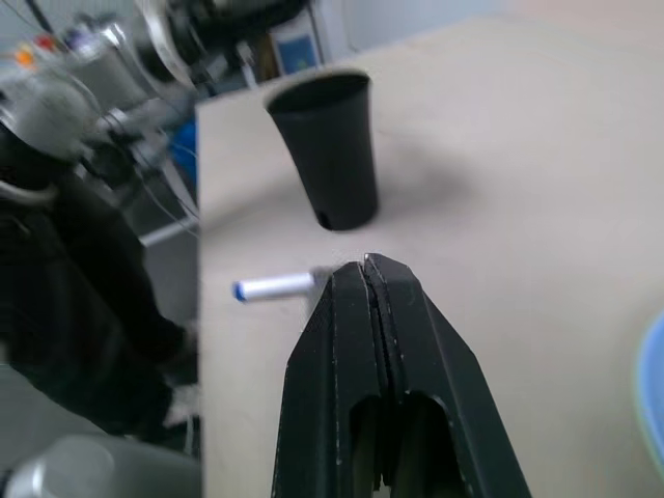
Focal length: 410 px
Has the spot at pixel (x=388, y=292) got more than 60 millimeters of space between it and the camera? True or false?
true
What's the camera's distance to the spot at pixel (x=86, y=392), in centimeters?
about 90.0 centimeters
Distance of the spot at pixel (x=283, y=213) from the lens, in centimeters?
about 41.2 centimeters
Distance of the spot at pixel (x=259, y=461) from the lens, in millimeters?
about 230 millimeters
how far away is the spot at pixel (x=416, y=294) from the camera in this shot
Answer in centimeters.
about 7.5 centimeters
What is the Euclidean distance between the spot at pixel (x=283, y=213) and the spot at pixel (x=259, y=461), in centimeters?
about 23.9 centimeters
